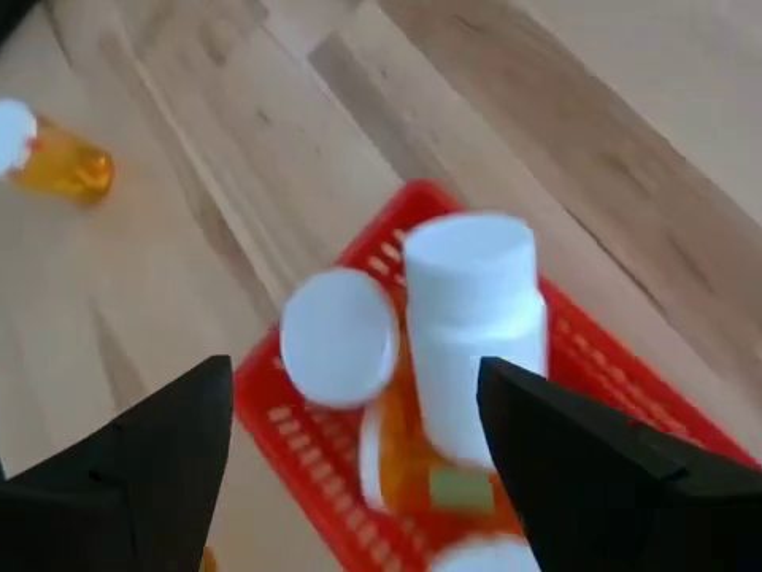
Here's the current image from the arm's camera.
Would nudging the white cap located at [338, 320] leftward in the camera's view give it more room from the white bottle located at [475, 302]? Yes.
After turning this image a quarter turn counterclockwise, is the white cap located at [338, 320] below or above the white bottle located at [475, 302]? Below.
